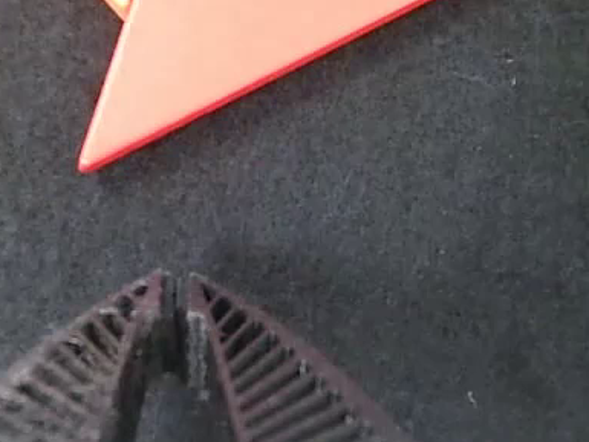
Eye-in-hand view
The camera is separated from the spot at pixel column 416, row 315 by 145 mm.
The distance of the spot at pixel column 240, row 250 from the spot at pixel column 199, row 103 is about 31 mm.
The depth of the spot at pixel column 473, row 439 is 146 mm.
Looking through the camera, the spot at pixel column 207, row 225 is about 139 mm away.
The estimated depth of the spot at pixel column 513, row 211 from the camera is 148 mm.
